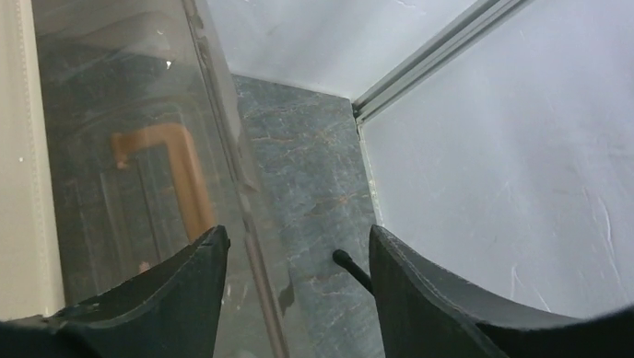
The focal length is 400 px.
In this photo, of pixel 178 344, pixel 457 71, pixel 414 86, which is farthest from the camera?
pixel 414 86

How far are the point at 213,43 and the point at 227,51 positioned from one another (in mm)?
22

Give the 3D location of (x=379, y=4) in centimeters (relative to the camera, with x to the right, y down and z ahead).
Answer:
(6.9, -19.7, 45.5)

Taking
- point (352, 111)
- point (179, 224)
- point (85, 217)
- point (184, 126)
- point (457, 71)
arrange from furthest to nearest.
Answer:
point (352, 111) > point (457, 71) > point (184, 126) > point (179, 224) > point (85, 217)

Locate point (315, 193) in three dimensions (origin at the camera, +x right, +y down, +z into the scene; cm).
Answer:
(-0.2, 1.9, 51.2)

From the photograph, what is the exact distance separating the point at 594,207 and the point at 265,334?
348mm

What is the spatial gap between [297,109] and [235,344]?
1.026ft

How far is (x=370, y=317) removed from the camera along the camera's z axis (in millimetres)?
487

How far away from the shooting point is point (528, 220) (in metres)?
0.442

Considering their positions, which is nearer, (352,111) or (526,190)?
(526,190)

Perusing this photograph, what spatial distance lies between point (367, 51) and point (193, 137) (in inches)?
9.92

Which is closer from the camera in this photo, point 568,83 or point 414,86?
point 568,83

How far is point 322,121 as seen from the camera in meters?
0.568

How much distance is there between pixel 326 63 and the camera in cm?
53.7

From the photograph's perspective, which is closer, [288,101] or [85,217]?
[85,217]

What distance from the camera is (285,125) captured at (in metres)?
0.526

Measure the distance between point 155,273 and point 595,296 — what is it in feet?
1.420

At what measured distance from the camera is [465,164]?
50.8cm

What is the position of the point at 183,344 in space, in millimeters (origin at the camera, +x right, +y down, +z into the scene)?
(-32, 39, 92)

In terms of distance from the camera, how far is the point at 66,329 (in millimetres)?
49

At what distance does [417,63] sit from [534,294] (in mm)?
321

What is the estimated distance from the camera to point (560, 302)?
1.348ft

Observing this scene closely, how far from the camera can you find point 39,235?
17.1 centimetres
